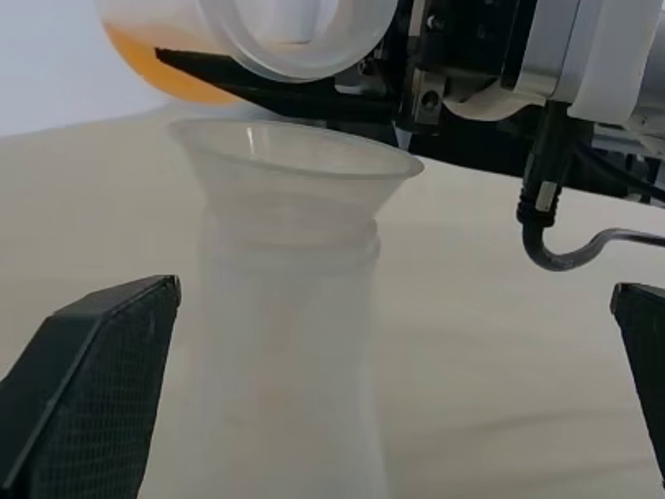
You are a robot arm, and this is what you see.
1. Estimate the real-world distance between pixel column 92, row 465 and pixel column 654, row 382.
distance from pixel column 92, row 465 to pixel column 654, row 382 is roughly 7.4 centimeters
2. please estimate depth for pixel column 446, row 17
Pixel column 446, row 17 is at a depth of 17.6 centimeters.
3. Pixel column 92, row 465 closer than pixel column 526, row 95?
yes
